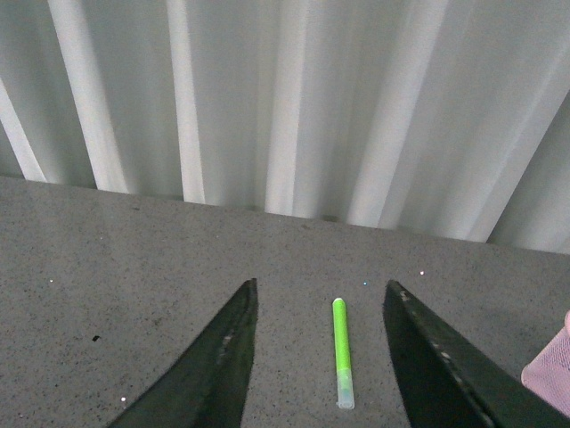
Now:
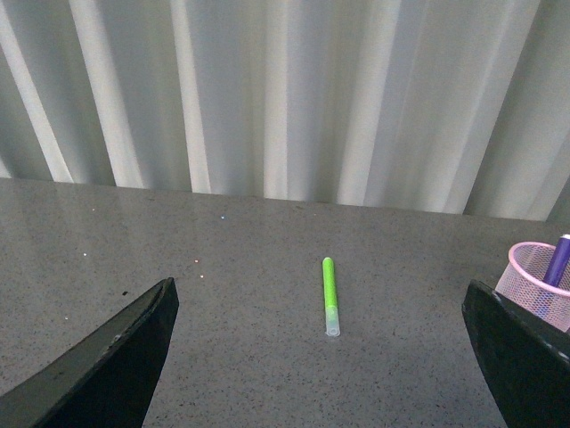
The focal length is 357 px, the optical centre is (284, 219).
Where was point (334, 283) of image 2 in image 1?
[347, 334]
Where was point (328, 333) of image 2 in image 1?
[340, 404]
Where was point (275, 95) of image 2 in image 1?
[286, 99]
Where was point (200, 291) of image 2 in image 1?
[187, 338]
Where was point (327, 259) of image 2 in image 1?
[338, 299]
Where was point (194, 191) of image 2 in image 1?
[186, 199]
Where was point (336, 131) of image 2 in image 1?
[352, 143]
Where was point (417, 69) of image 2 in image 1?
[454, 77]
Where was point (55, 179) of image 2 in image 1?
[26, 177]
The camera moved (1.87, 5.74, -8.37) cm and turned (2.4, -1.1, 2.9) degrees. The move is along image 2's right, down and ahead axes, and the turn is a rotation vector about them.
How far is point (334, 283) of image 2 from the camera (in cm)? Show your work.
Same point in image 1: (347, 334)
Lens distortion: small
Corrected for the turn = (347, 334) rotated by (-2.4, 1.1, -2.9) degrees = (361, 348)
Disparity in y = 348 - 283 = 65 px
Pixels from centre = 348 - 219 = 129 px
Depth = (focal length · move down - pixels from centre · move ahead) / disparity = (357 · 5.74 - 129 · (-8.37)) / 65 = (2049.18 - (-1079.73)) / 65 = 3128.91 / 65 = 48.1 cm
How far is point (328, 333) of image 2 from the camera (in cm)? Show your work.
Same point in image 1: (340, 404)
Lens distortion: small
Corrected for the turn = (340, 404) rotated by (-2.4, 1.1, -2.9) degrees = (358, 421)
Disparity in y = 421 - 333 = 88 px
Pixels from centre = 421 - 219 = 202 px
Depth = (focal length · move down - pixels from centre · move ahead) / disparity = (357 · 5.74 - 202 · (-8.37)) / 88 = (2049.18 - (-1690.74)) / 88 = 3739.92 / 88 = 42.5 cm
